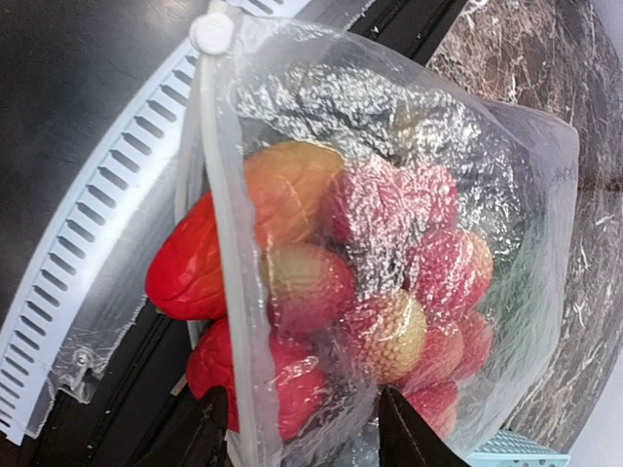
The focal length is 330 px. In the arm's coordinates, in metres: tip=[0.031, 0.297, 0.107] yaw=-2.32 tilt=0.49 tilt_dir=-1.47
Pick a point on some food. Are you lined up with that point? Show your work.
Food: at (321, 287)
Spot straight below the gripper: (248, 312)
Offset right in the picture ≈ 0.010 m
Offset up in the picture ≈ 0.033 m
Picture right, in the arm's axes = (cos(yaw), sin(yaw)) = (cos(-2.32), sin(-2.32)) = (-0.681, -0.732)
Picture up, in the arm's axes = (-sin(yaw), cos(yaw)) = (0.732, -0.681)
Move = offset right × picture right + offset up × picture up = 0.010 × (-0.681, -0.732) + 0.033 × (0.732, -0.681) = (0.017, -0.030) m
Goal = tip + move = (0.031, 0.297) + (0.017, -0.030) = (0.048, 0.267) m
Length of the move = √(0.017² + (-0.030)²) = 0.034 m
Lined up (within 0.02 m)? 0.034 ≥ 0.02, so no
